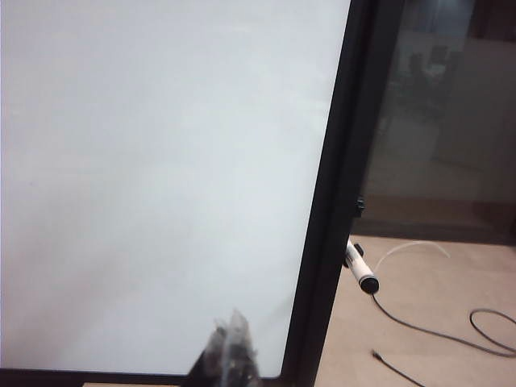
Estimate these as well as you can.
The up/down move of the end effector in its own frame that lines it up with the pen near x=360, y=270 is 14cm down.
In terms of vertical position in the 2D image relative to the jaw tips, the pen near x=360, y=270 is further up.
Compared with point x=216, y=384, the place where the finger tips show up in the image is higher.
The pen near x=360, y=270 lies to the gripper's right.
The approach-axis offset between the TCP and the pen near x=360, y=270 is 17cm.
